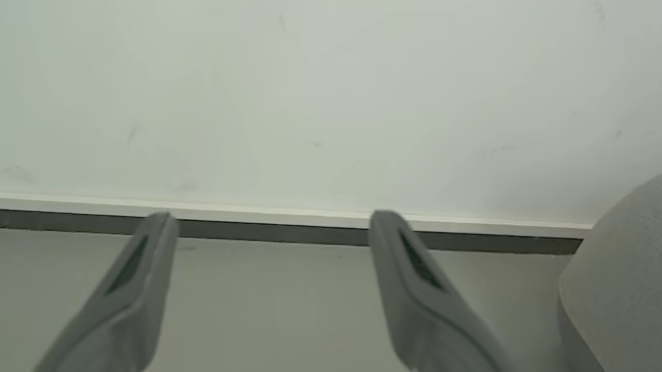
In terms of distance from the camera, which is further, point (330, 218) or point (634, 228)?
point (330, 218)

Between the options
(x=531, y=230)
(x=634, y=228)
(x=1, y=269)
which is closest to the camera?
(x=634, y=228)

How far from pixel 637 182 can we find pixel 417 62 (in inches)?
18.96

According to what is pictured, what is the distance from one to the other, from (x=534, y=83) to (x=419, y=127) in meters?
0.175

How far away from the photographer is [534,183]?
0.868 meters

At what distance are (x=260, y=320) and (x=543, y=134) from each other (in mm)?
529

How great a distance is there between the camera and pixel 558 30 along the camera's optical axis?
0.710 metres

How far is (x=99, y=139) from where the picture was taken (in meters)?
0.683

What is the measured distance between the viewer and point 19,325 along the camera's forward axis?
0.601 metres

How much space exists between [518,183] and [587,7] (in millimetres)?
291

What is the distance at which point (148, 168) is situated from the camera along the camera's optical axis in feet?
2.378

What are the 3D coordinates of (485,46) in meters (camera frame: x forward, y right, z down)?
(0.707, 0.215, -0.195)

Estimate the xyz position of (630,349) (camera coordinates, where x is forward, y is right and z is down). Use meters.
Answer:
(0.573, 0.331, 0.182)

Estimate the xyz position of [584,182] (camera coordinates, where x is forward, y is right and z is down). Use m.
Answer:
(0.883, 0.431, -0.007)

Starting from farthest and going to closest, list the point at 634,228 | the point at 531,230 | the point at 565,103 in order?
the point at 531,230, the point at 565,103, the point at 634,228

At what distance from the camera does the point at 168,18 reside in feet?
1.981

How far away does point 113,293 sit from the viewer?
0.081m

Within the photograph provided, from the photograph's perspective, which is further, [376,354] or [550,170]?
[550,170]

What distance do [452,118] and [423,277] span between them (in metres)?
0.703

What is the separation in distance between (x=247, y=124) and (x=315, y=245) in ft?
0.872

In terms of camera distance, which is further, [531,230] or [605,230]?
[531,230]

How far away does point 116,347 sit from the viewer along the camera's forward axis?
7.3 centimetres

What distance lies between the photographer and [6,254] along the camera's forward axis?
69.3 centimetres
